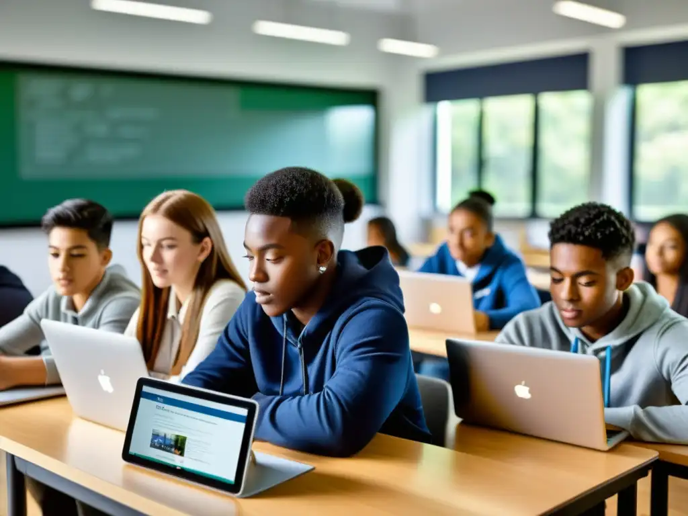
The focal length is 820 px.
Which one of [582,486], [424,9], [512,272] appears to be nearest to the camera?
[582,486]

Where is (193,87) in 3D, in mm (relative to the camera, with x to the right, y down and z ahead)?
(-1296, -1476, 7074)

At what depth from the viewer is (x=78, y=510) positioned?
1876mm

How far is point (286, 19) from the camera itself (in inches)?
300

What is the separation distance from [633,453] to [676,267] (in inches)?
74.8

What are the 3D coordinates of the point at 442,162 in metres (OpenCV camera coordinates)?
(1.08, -1.05, 8.98)

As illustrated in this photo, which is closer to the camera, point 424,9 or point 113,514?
point 113,514

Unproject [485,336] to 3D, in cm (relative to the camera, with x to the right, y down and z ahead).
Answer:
(56, 31, 327)

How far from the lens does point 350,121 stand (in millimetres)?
8391

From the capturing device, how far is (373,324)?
5.60 ft

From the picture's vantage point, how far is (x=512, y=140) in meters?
8.16

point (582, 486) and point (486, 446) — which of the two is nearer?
point (582, 486)

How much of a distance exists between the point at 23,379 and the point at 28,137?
432cm

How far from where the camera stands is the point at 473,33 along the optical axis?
7887 mm

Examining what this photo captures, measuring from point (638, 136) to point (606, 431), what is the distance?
5862mm

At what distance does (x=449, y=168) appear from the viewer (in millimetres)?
8906

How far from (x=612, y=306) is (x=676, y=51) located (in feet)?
17.5

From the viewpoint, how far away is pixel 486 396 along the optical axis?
192 centimetres

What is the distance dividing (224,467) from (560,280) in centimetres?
109

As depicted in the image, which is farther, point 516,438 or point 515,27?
point 515,27

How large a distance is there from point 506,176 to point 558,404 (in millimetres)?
6660

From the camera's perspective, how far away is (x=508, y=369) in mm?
1845

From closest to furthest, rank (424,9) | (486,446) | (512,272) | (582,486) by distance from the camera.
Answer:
(582,486) < (486,446) < (512,272) < (424,9)
